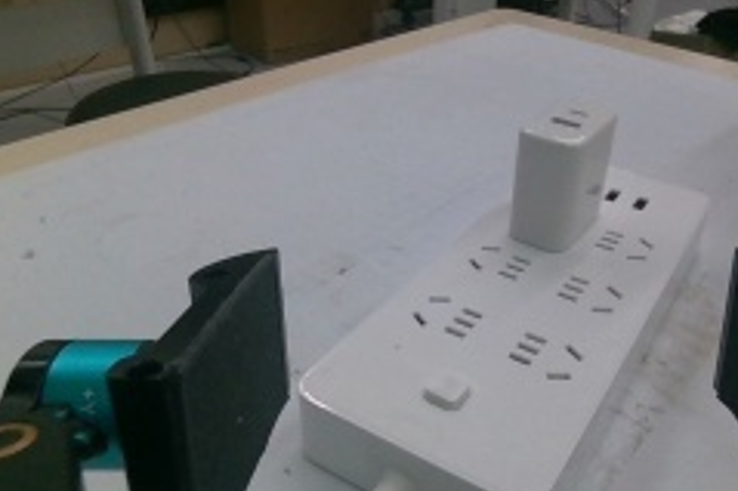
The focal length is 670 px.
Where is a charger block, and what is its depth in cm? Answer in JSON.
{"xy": [563, 177], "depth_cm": 26.3}
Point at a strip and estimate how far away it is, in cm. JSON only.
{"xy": [517, 365], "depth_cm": 22.5}
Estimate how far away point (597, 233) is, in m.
0.297
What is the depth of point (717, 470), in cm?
23.0
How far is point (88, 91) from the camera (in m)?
2.198
